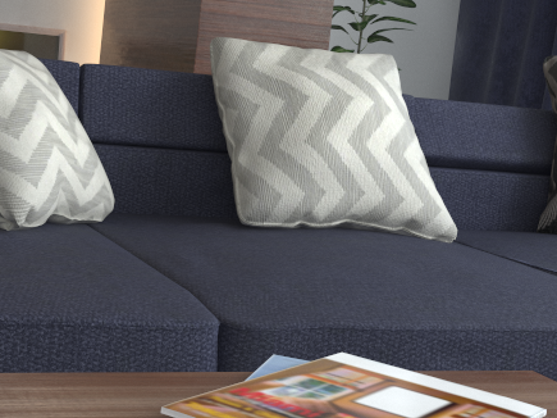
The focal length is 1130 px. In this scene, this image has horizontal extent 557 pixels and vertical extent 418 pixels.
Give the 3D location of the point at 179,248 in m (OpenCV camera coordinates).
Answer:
(-0.17, 0.07, 1.99)

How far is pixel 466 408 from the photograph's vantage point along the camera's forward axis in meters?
1.05

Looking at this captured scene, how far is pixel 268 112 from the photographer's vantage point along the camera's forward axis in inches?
91.1

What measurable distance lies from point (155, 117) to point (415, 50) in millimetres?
2770

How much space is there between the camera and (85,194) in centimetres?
209

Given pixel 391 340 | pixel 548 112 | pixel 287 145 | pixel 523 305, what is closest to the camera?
pixel 391 340

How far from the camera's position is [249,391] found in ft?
3.34

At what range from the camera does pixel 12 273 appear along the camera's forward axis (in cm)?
159

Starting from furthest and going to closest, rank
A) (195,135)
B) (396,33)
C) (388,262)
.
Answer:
(396,33) → (195,135) → (388,262)

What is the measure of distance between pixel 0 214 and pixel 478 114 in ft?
4.51

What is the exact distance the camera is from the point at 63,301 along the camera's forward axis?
1496 millimetres

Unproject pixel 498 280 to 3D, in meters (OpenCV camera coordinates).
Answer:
(0.38, 0.12, 2.01)

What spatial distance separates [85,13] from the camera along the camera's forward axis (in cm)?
446

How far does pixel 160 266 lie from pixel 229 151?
537 mm

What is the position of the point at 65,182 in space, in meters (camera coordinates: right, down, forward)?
(-0.39, -0.05, 2.03)

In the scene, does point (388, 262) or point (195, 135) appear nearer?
point (388, 262)

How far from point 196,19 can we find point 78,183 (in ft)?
4.92

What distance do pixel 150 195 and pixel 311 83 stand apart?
42 centimetres

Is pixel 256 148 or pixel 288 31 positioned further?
pixel 288 31

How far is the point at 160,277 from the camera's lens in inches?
68.9

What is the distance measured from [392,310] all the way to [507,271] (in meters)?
0.48

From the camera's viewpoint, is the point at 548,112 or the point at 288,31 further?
the point at 288,31

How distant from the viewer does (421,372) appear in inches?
47.8
